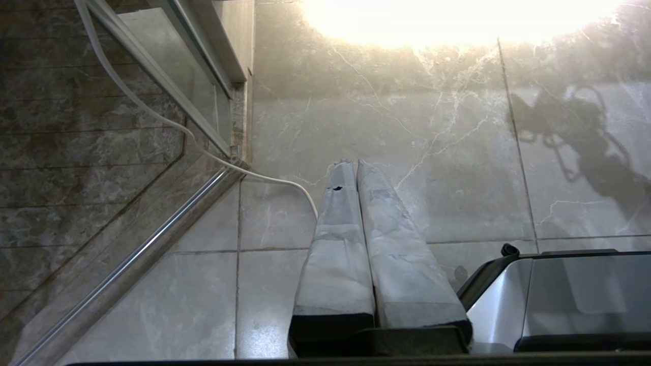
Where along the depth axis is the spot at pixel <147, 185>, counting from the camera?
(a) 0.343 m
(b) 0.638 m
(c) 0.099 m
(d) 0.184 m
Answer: (b)
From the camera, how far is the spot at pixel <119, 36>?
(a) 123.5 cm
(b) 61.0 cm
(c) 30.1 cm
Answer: (c)
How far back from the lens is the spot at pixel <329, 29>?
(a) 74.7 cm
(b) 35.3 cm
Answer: (a)
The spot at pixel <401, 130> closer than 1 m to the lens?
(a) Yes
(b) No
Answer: (a)
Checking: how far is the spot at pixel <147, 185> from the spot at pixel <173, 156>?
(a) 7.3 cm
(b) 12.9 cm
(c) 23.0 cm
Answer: (a)
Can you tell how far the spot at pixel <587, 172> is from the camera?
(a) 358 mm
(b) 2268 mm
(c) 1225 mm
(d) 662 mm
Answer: (d)
